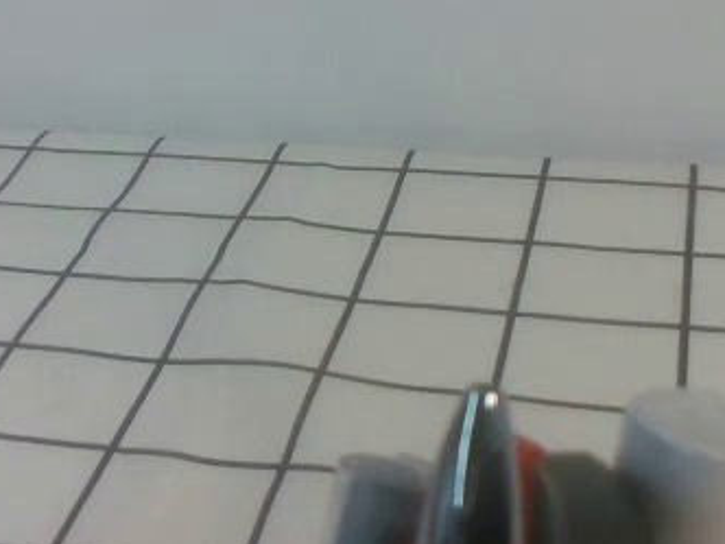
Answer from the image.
So which is further, the spot at pixel (702, 199) or the spot at pixel (12, 540)? Answer in JSON.
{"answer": "spot at pixel (702, 199)"}
So which is further, the spot at pixel (55, 31) or the spot at pixel (498, 359)? Answer in JSON.
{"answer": "spot at pixel (55, 31)"}
So which is further, the spot at pixel (103, 483) or the spot at pixel (94, 278)? Answer in JSON.
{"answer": "spot at pixel (94, 278)"}
how far away is the spot at pixel (55, 31) from the spot at pixel (103, 483)
In centimeters, please. Answer in JSON.
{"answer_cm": 23.7}
For this image, determine the depth of the spot at pixel (636, 114). In centimeters, please. Answer in JSON.
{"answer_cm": 48.2}
need distance the spot at pixel (498, 359) to the spot at pixel (94, 278)
In centimeters, please. Answer in JSON.
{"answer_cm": 14.5}
Any idea how far the spot at pixel (636, 114) is from the spot at pixel (12, 540)? In centimeters, please. Answer in JSON.
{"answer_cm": 26.9}
